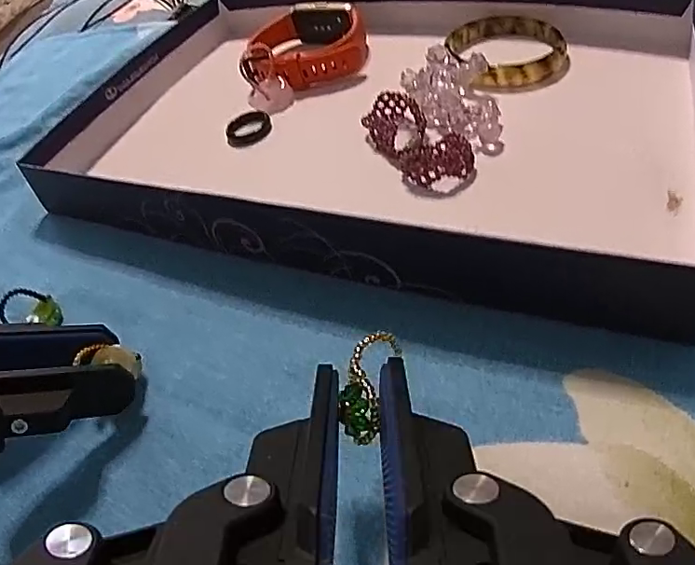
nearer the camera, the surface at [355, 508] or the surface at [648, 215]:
surface at [355, 508]
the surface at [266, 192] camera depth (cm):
23.2
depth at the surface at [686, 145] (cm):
19.3
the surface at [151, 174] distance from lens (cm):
26.3
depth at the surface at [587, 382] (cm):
14.5
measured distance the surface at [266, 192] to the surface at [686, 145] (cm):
17.2
